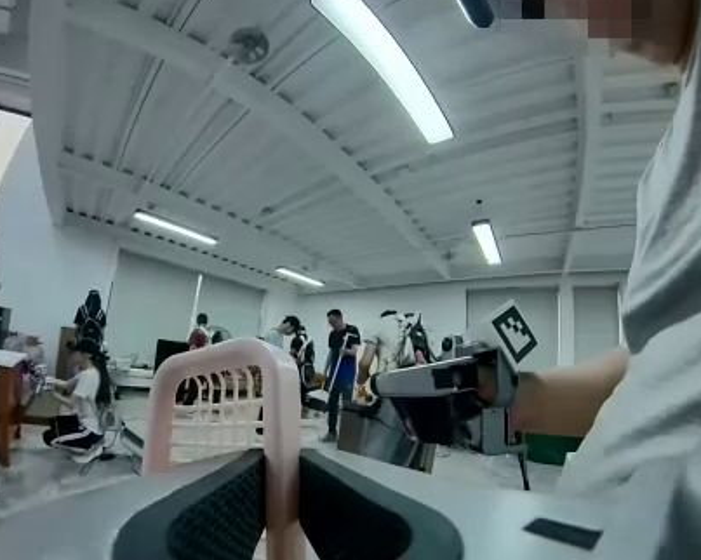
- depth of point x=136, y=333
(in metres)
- 3.616 metres.
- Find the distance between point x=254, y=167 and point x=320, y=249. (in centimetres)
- 214.4 centimetres.
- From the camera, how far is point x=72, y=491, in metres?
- 0.692 metres.
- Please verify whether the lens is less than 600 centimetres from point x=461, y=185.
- Yes.
